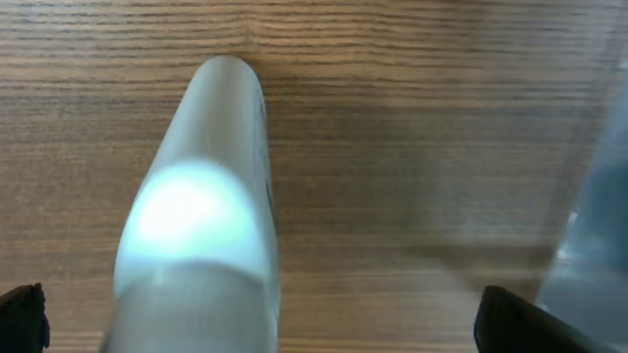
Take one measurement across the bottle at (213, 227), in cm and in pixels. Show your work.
True span ≈ 2.6 cm
Endpoints: (126, 224), (274, 230)
Span in pixels = √((274 − 126)² + (230 − 224)²) = 148 px
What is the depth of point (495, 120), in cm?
17.1
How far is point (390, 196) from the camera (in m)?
0.184
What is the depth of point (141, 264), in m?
0.076
